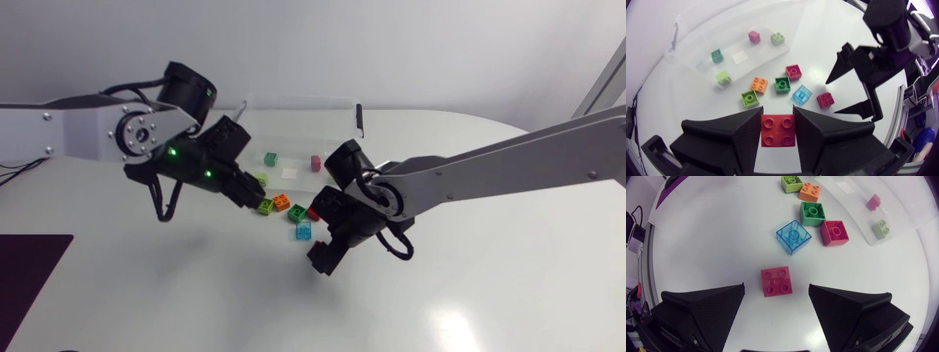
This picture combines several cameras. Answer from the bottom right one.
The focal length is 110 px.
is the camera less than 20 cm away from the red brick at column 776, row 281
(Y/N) Y
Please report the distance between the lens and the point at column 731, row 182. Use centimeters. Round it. Close to 20 cm.
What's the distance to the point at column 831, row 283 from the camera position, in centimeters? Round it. Around 14 cm.
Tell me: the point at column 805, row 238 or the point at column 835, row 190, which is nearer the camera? The point at column 805, row 238, by the look of it.
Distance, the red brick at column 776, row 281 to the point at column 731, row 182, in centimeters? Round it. ~24 cm
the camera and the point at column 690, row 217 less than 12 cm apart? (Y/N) N
